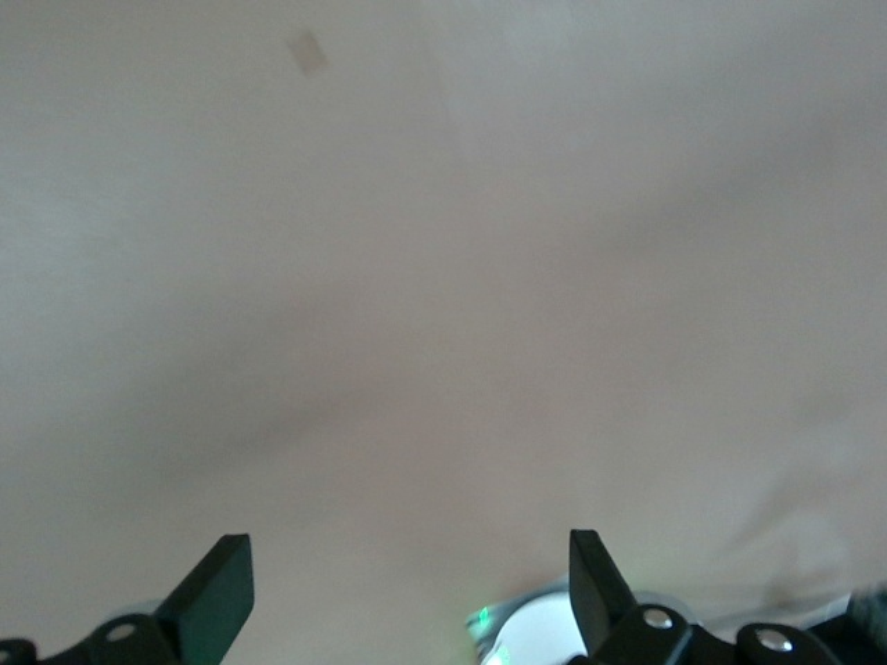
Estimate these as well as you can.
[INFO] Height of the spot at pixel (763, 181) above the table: 0 mm
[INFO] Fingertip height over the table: 370 mm
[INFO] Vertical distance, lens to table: 505 mm
